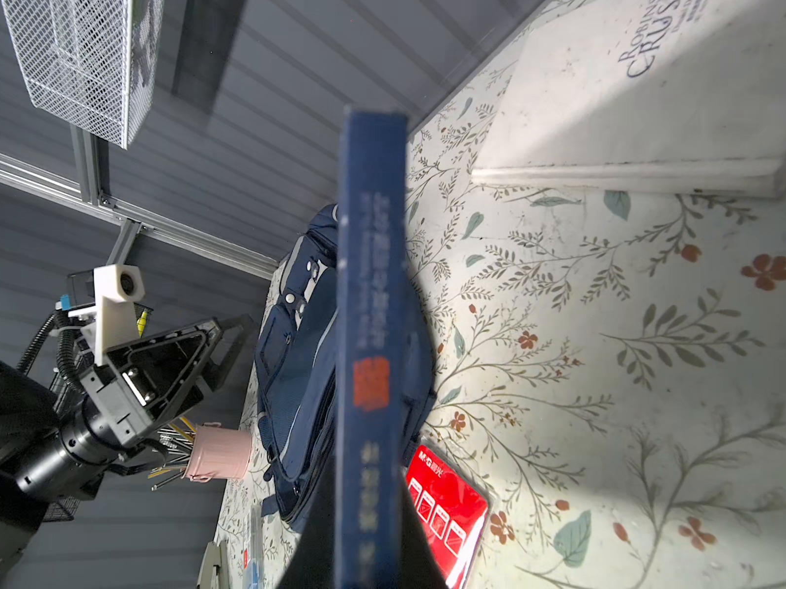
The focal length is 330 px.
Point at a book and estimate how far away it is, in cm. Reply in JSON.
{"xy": [373, 306], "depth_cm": 5.4}
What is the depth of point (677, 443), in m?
0.172
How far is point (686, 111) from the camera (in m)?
0.201
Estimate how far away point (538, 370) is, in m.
0.245
